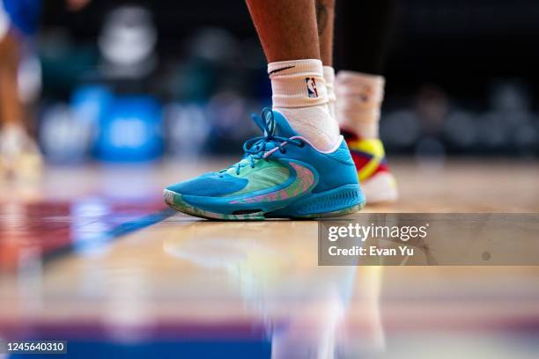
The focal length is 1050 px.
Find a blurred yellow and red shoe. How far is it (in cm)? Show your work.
Location: (372, 168)
Edges: (344, 129), (387, 201)
Span in the image = sqrt((387 - 344)^2 + (201 - 129)^2) = 84 px
Physical span: about 16.1 cm
Distance from the camera = focal length * physical span / span in the image = 1050 * 16.1 / 84 = 201.2 cm
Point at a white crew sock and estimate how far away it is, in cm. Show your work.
Location: (304, 99)
Edges: (284, 61), (328, 149)
Span in the image = sqrt((328 - 284)^2 + (149 - 61)^2) = 98 px
Physical span: about 15.6 cm
Distance from the camera = focal length * physical span / span in the image = 1050 * 15.6 / 98 = 167.1 cm
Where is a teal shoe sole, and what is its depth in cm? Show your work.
Location: (294, 210)
Edges: (171, 207), (365, 201)
Span in the image = sqrt((365 - 171)^2 + (207 - 201)^2) = 194 px
Physical span: about 30.7 cm
Distance from the camera = focal length * physical span / span in the image = 1050 * 30.7 / 194 = 166.2 cm
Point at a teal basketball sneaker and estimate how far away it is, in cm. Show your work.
Location: (275, 180)
Edges: (164, 194), (354, 170)
Span in the image = sqrt((354 - 164)^2 + (194 - 170)^2) = 192 px
Physical span: about 30.1 cm
Distance from the camera = focal length * physical span / span in the image = 1050 * 30.1 / 192 = 164.6 cm
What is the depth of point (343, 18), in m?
2.043
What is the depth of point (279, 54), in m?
1.631
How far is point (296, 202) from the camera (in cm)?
166.3
